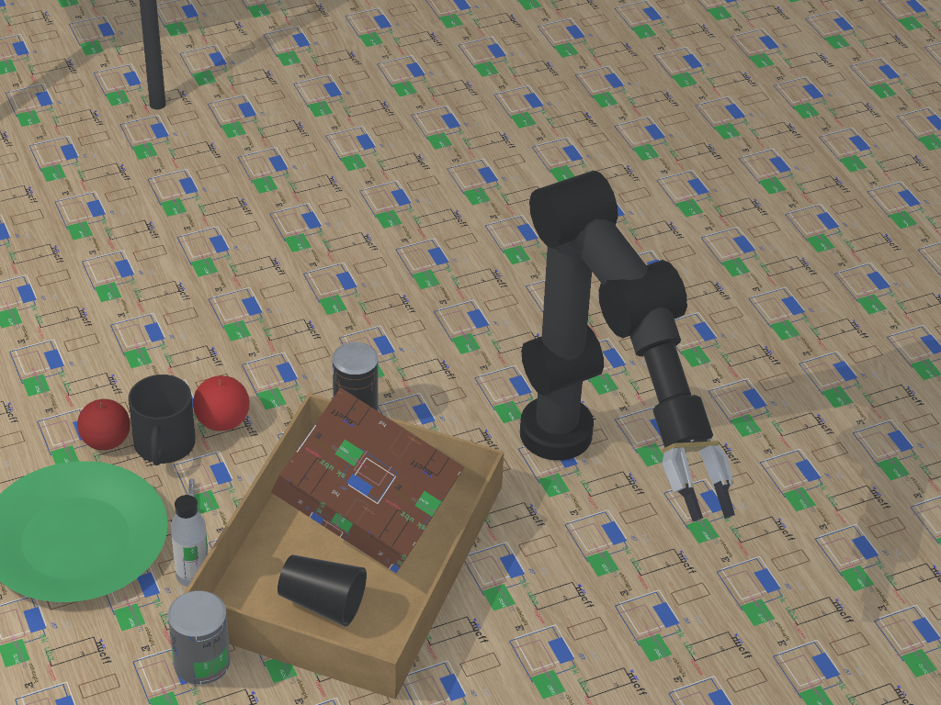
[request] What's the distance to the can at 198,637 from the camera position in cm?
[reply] 261
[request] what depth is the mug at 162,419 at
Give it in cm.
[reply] 289
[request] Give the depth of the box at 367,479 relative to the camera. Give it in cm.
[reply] 275
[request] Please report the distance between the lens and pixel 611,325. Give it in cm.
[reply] 274
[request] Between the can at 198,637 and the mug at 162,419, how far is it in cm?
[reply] 40
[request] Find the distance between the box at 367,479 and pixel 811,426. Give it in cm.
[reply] 71
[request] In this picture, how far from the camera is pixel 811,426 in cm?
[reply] 305
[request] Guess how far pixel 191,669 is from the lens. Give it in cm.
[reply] 265
